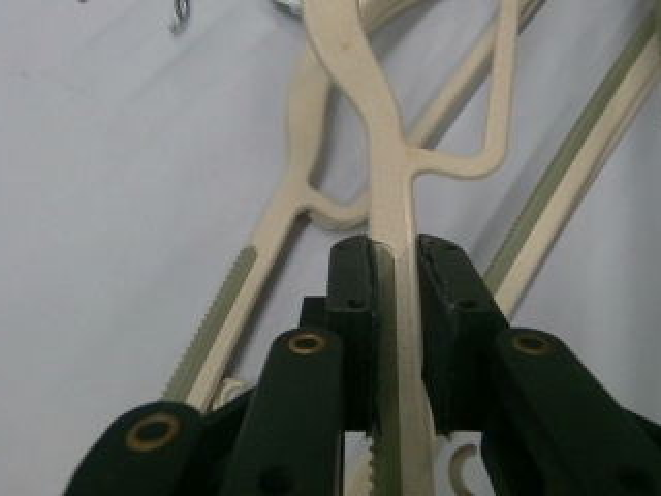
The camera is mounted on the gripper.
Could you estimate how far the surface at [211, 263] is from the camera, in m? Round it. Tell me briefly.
Relative to the camera, the surface at [211, 263] sits at a depth of 0.16 meters.
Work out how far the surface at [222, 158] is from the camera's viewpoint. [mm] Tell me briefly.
Seen from the camera, the surface at [222, 158] lies at a depth of 180 millimeters.
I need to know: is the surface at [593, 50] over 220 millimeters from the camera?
No
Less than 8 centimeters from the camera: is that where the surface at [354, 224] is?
No
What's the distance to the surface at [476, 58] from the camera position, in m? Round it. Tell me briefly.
The camera is separated from the surface at [476, 58] by 0.18 meters.
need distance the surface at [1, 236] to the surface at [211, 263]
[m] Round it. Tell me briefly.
A string stretched from the surface at [1, 236] to the surface at [211, 263] would measure 0.09 meters.
